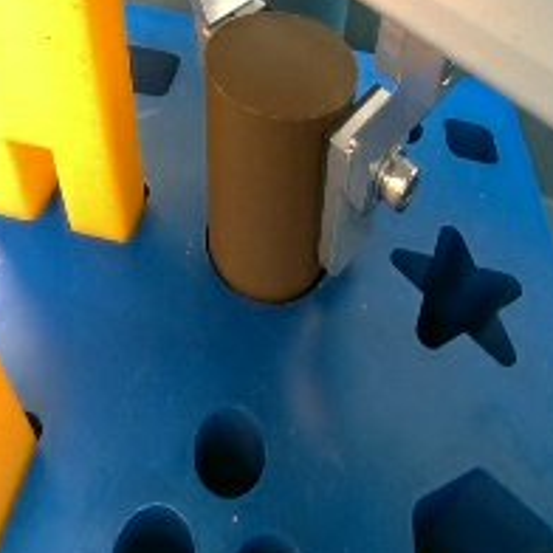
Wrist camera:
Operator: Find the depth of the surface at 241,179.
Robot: around 0.120 m
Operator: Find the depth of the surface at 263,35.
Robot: around 0.123 m
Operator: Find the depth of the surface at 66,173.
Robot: around 0.132 m
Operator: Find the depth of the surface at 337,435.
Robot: around 0.120 m
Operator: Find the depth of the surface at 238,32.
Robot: around 0.123 m
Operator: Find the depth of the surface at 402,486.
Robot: around 0.115 m
